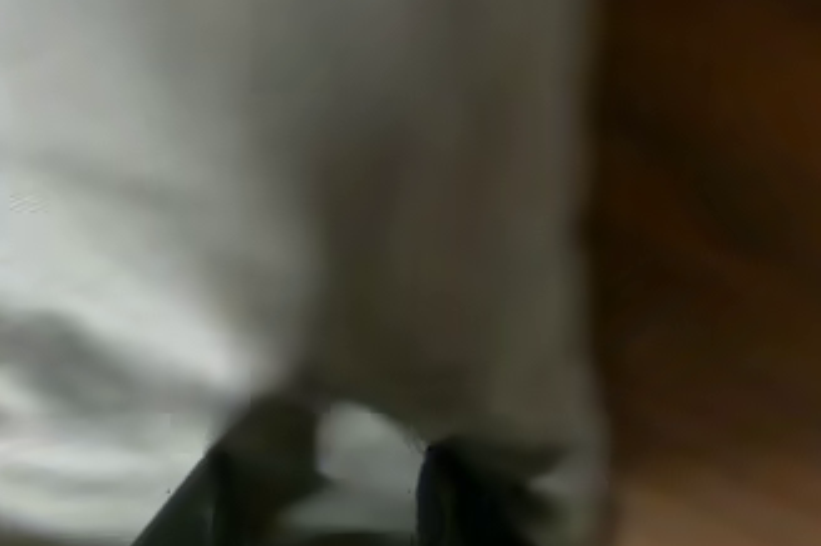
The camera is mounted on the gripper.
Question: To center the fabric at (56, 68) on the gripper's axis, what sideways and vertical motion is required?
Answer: 1.1 in to the left, 1.9 in up.

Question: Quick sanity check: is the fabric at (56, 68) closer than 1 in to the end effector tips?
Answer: No.

